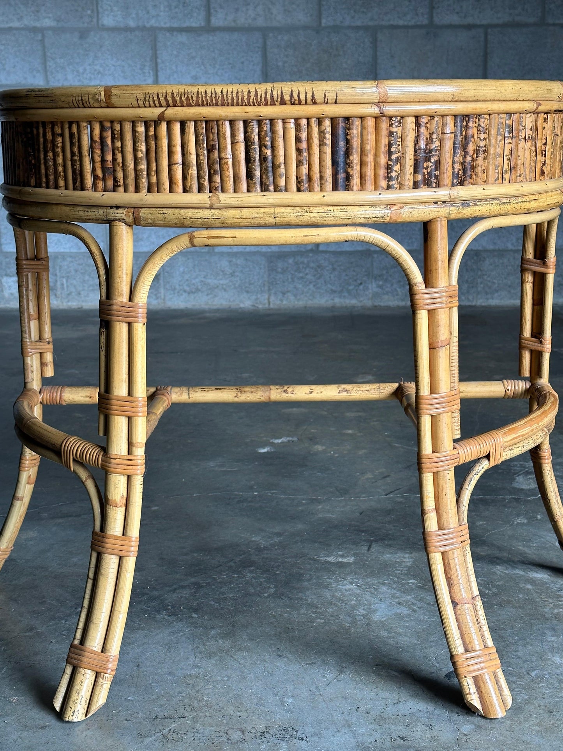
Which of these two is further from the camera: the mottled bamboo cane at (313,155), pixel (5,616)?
pixel (5,616)
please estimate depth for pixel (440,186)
approx. 1.72 m
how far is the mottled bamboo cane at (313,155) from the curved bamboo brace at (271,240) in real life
approx. 0.12 m
